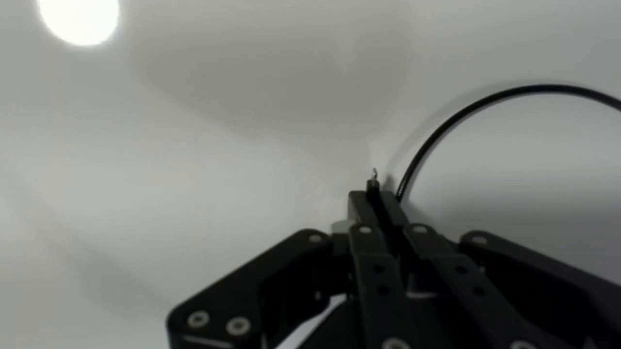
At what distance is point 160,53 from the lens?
17.4 cm

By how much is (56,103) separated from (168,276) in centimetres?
10.4

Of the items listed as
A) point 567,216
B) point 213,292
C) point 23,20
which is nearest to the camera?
point 213,292

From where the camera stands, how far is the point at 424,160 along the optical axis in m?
0.188

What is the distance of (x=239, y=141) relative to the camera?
7.20 inches

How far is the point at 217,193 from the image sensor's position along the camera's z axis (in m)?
0.187

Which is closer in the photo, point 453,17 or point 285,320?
point 285,320

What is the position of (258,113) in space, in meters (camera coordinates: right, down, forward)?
(-0.027, -0.032, 0.181)

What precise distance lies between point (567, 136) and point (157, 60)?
214mm

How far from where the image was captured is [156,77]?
176 mm

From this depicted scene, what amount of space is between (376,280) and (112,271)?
6.33 inches

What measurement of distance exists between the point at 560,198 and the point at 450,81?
0.294ft

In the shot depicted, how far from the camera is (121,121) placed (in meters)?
0.179

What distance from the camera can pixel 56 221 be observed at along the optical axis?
0.186 meters

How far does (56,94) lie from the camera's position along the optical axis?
0.175 m

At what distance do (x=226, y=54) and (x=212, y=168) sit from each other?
58 millimetres

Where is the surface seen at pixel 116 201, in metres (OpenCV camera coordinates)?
(-0.102, 0.013, 0.186)

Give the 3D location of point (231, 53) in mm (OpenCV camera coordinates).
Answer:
(-39, -60, 175)

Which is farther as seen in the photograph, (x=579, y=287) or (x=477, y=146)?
(x=477, y=146)

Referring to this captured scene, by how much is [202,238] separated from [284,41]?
111 millimetres

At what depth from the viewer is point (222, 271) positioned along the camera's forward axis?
0.638 feet

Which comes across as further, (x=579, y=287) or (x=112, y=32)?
(x=112, y=32)

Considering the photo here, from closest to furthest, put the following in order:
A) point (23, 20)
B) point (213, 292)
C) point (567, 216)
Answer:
point (213, 292), point (23, 20), point (567, 216)
